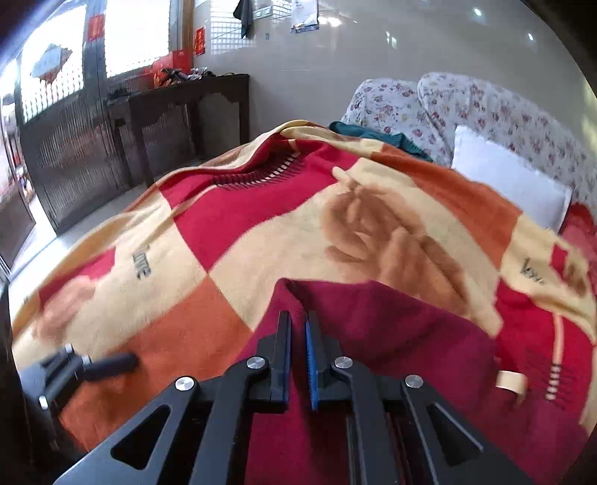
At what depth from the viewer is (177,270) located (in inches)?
7.86

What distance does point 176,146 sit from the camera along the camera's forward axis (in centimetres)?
181.8

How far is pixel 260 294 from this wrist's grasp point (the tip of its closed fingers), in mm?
48

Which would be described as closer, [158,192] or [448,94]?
[158,192]

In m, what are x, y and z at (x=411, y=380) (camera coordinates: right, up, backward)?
(0.039, -0.041, -0.062)

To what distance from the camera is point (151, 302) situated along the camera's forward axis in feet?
0.58

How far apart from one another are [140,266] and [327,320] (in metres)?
0.20

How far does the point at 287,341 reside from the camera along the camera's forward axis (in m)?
0.09

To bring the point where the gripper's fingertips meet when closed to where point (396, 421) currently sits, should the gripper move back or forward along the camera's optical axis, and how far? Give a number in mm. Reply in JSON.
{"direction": "back", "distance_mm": 75}

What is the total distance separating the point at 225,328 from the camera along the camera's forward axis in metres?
0.16

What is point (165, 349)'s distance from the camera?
0.502ft

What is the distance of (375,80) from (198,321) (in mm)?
873

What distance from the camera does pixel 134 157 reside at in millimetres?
1492

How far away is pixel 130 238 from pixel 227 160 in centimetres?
21.5

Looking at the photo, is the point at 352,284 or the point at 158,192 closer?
the point at 352,284

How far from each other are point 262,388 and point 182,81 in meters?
1.61

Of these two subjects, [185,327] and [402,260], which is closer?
[185,327]

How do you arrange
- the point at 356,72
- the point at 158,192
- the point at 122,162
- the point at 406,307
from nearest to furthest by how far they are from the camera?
the point at 406,307, the point at 158,192, the point at 356,72, the point at 122,162

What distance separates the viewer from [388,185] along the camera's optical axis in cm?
24.8

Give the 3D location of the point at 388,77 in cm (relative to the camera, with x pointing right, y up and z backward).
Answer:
(41.2, 79.1, -71.0)

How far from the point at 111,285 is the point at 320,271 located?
0.21 metres

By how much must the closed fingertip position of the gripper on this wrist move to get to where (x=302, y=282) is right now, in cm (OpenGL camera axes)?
(0.4, 2.1, -1.0)

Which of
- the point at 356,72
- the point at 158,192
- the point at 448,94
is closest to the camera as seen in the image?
the point at 158,192

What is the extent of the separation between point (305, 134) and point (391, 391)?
37.1 centimetres

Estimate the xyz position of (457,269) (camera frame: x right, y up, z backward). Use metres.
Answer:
(0.155, -0.012, -0.178)

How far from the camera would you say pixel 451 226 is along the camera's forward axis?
219mm

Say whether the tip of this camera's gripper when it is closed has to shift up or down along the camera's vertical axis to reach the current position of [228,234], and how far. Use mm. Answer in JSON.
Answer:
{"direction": "up", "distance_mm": 58}
